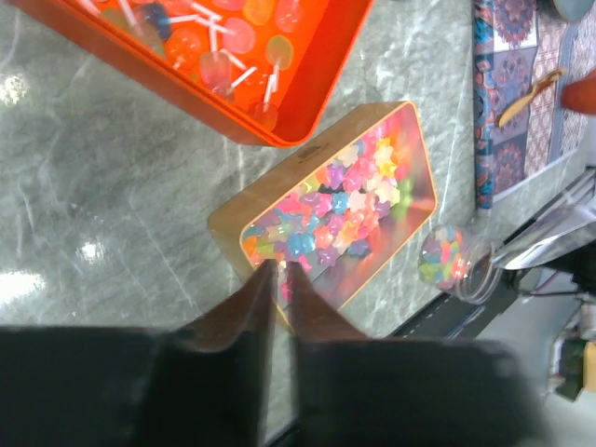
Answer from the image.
viewer distance to the orange tray at pixel (333, 25): 0.263 metres.
jaw tips to the jar at pixel (453, 261) forward along the tool axis: 0.160 metres.
required lateral move for the orange tray at pixel (333, 25): Right.
